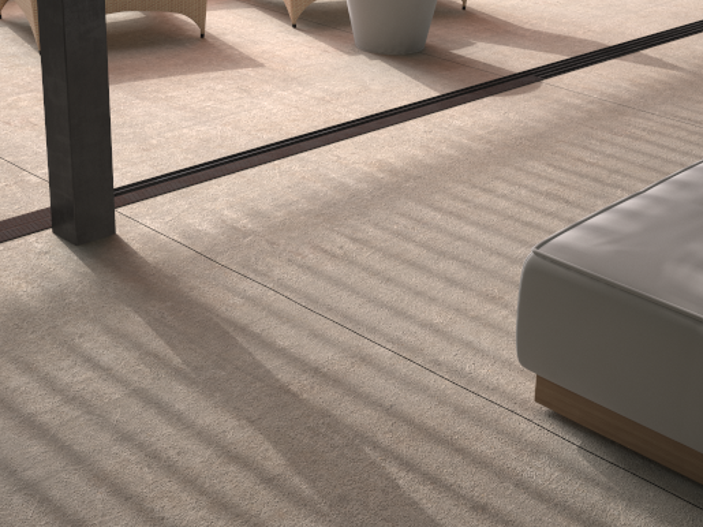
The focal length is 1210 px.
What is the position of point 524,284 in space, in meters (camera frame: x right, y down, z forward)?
(0.35, 0.04, 2.44)

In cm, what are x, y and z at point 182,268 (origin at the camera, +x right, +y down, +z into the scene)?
(-44, 1, 316)

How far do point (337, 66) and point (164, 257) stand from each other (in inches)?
77.8

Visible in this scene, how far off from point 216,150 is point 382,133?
0.58 metres

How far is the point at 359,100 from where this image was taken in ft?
15.0

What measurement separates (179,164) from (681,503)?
2133 mm

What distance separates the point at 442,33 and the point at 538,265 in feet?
10.8

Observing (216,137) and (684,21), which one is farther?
(684,21)

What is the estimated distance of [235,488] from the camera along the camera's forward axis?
7.61ft

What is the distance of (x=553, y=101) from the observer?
4.54 meters

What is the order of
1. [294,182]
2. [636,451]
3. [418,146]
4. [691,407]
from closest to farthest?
[691,407] → [636,451] → [294,182] → [418,146]

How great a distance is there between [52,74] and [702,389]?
1831 mm

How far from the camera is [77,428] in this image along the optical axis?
249 centimetres

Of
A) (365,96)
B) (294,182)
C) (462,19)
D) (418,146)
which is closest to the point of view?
(294,182)

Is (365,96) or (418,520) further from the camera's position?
(365,96)

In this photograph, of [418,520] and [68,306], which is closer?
[418,520]

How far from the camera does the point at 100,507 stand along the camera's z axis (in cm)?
226

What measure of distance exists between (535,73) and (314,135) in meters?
1.24

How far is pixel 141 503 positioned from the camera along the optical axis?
2276mm

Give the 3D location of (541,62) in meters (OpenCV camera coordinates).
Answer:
(0.82, -0.87, 5.11)

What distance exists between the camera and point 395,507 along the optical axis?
227 centimetres

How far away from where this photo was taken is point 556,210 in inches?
140

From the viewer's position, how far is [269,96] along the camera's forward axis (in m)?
4.58
